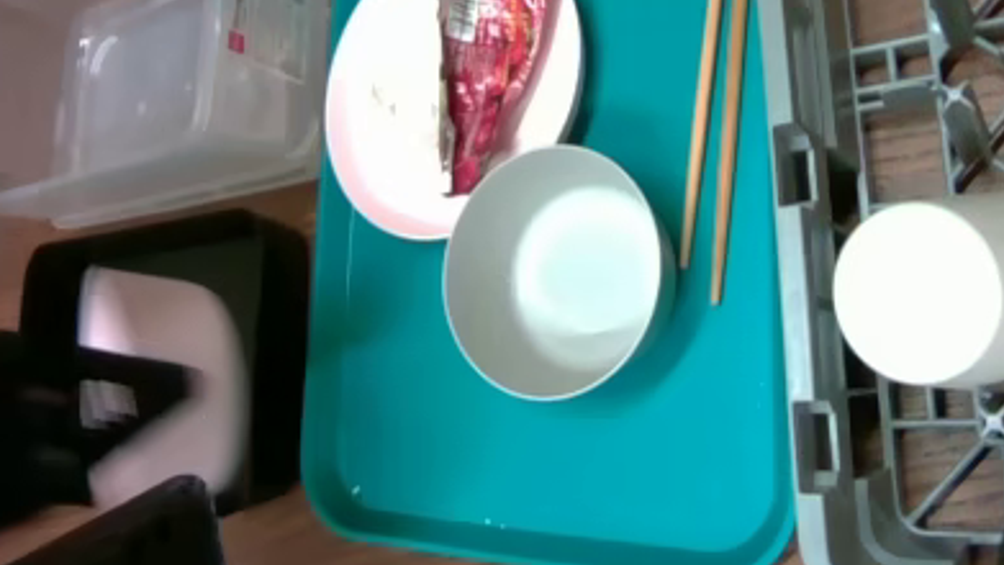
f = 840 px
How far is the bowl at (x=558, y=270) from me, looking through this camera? Around 43.7 centimetres
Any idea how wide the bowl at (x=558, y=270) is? Around 11.3 centimetres
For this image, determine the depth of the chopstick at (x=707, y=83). Around 41.2 centimetres
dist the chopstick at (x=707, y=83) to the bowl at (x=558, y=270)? Around 12.3 centimetres
